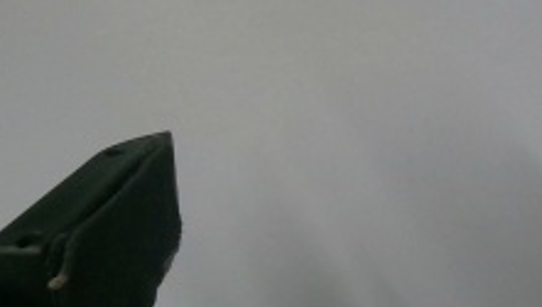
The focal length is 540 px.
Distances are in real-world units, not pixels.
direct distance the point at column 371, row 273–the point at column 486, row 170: 54 mm.
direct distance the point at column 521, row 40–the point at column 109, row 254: 189 mm.
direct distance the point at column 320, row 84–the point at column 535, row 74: 84 mm.
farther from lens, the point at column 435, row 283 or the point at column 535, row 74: The point at column 535, row 74.
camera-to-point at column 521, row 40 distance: 205 mm.
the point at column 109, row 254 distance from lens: 75 mm.
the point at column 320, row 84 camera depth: 208 mm.
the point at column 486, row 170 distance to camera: 175 mm.
